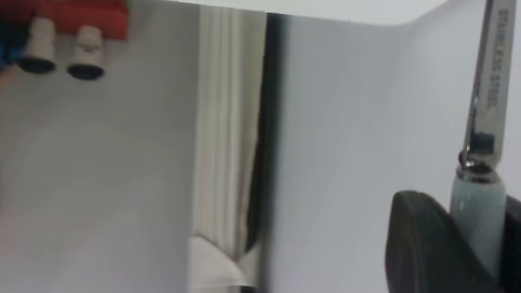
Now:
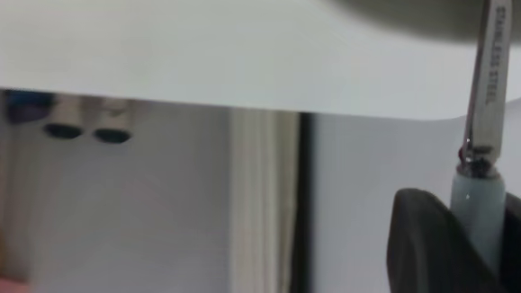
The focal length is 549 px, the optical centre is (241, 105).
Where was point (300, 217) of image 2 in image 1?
[267, 149]
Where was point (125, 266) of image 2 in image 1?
[97, 198]
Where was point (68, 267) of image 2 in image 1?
[40, 198]
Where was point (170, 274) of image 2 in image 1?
[141, 207]
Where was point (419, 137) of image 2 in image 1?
[381, 51]
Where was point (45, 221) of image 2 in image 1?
[17, 153]
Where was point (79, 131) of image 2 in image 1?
[53, 65]
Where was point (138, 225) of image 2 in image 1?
[110, 159]
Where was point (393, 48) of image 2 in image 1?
out of view
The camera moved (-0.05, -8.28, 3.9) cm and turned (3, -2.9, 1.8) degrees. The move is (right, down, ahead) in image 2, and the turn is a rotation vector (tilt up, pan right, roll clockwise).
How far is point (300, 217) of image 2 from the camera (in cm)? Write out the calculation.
In image 1: (267, 149)
Lens distortion: small
Without the rotation = (267, 149) rotated by (-3, 2.9, -1.8) degrees = (297, 177)
Parallax in y = 177 − 217 = -40 px
Pixels from centre = 177 − 105 = 72 px
Depth = (focal length × move down − pixels from centre × move ahead) ÷ parallax = (549 × (-8.28) − 72 × 3.9) ÷ (-40) = (-4545.72 − 280.8) ÷ (-40) = -4826.52 ÷ (-40) = 120.7 cm
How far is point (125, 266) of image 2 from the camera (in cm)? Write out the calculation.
In image 1: (97, 198)
Lens distortion: small
Without the rotation = (97, 198) rotated by (-3, 2.9, -1.8) degrees = (128, 231)
Parallax in y = 231 − 266 = -35 px
Pixels from centre = 231 − 105 = 126 px
Depth = (focal length × move down − pixels from centre × move ahead) ÷ parallax = (549 × (-8.28) − 126 × 3.9) ÷ (-35) = (-4545.72 − 491.4) ÷ (-35) = -5037.12 ÷ (-35) = 143.9 cm
